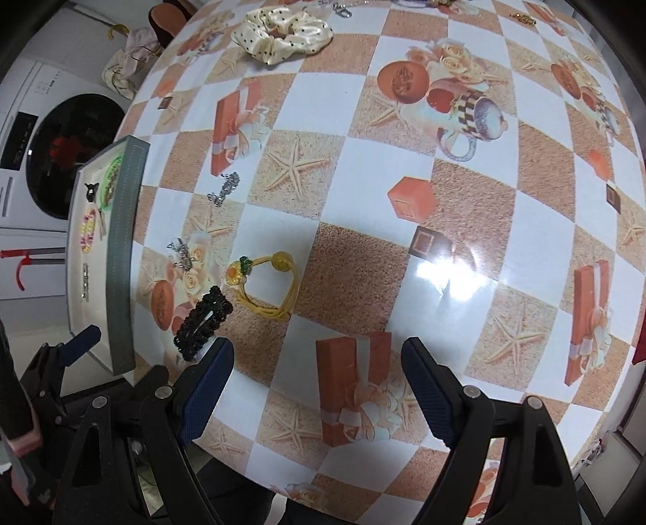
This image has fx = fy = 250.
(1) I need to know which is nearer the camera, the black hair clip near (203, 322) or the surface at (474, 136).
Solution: The surface at (474, 136).
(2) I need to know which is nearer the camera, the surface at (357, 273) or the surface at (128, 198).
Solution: The surface at (357, 273).
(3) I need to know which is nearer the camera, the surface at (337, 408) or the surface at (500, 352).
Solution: The surface at (500, 352).
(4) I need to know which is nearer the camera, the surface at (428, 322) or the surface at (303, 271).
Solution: The surface at (428, 322).
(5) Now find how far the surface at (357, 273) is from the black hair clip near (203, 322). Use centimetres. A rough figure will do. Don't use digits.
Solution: Thirteen centimetres.
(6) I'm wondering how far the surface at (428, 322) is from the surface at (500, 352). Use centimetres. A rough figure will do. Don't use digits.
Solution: Six centimetres.
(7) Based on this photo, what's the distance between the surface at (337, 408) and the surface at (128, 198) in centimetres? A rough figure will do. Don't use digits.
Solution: Thirty-one centimetres.
